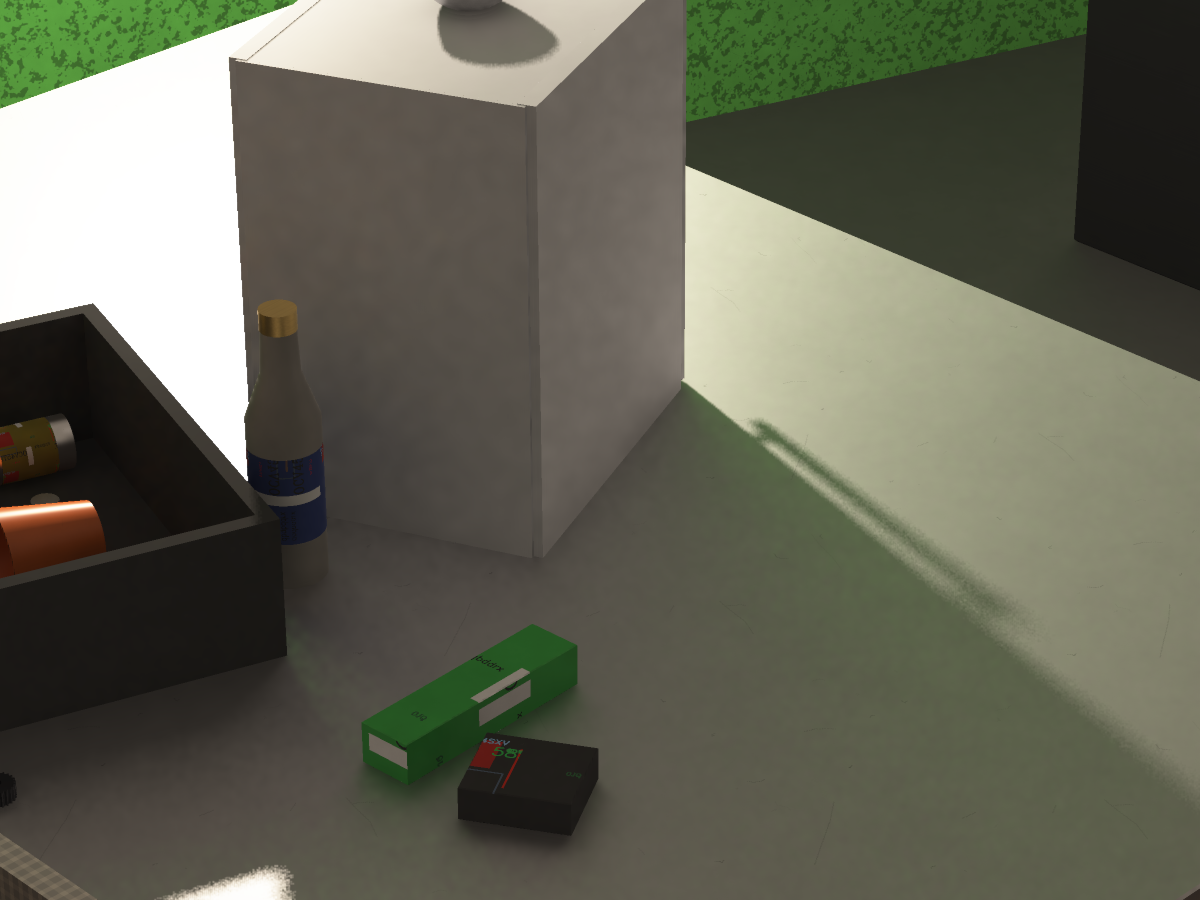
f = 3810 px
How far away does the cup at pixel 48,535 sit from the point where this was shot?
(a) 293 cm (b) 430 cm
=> (a)
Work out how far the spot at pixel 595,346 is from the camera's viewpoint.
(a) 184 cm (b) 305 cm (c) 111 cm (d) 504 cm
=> (b)
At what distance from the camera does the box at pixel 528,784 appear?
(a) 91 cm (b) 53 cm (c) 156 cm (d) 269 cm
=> (d)
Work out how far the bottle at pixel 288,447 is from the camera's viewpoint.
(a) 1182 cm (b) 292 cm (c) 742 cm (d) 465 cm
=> (b)
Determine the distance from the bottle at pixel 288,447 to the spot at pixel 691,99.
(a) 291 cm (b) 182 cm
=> (a)
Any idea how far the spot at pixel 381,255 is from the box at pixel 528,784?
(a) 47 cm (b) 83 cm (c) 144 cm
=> (a)
